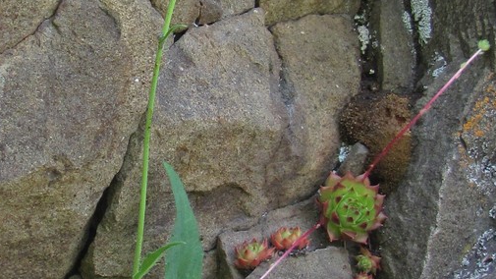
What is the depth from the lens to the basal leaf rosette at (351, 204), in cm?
53.8
